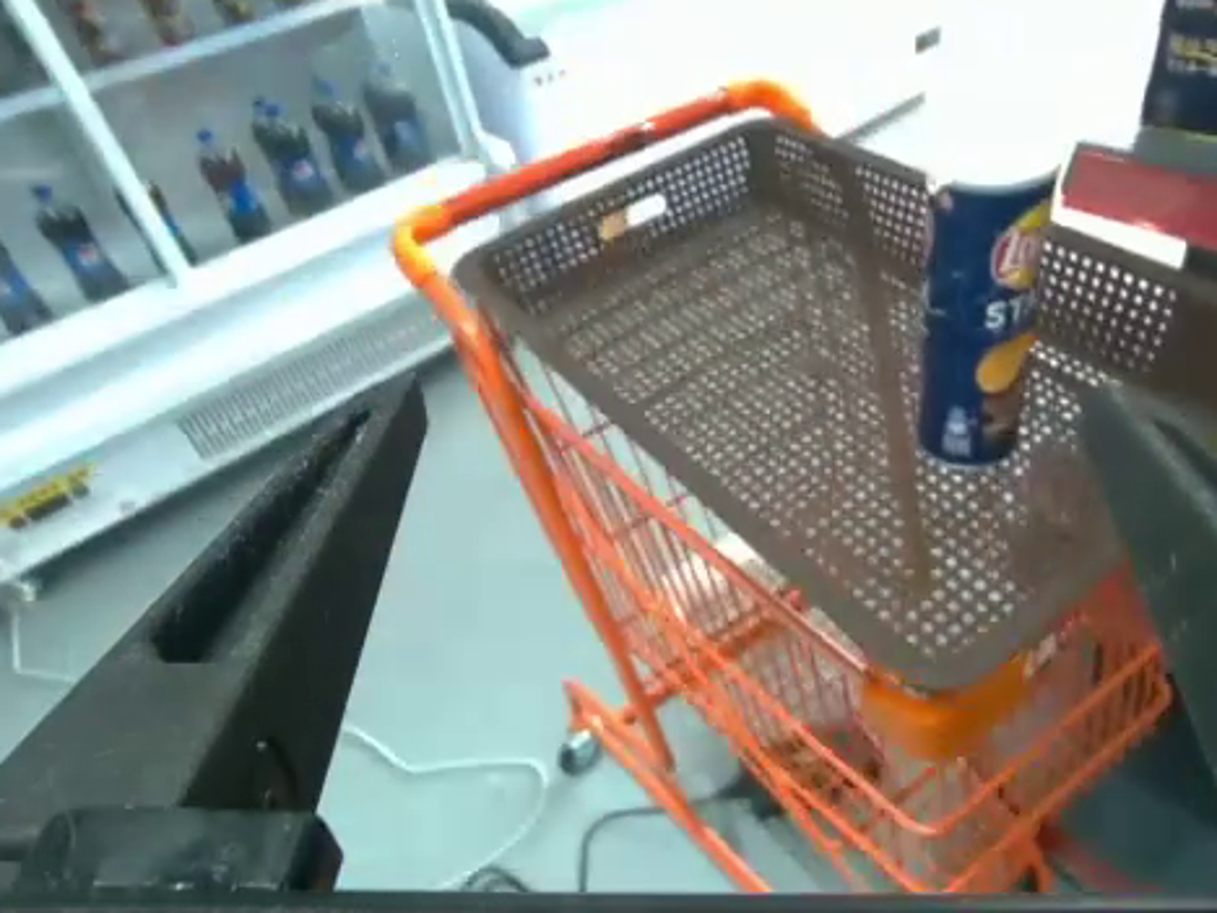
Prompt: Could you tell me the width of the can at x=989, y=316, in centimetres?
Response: 5.7cm

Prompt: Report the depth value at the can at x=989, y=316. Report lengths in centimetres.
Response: 46.3cm

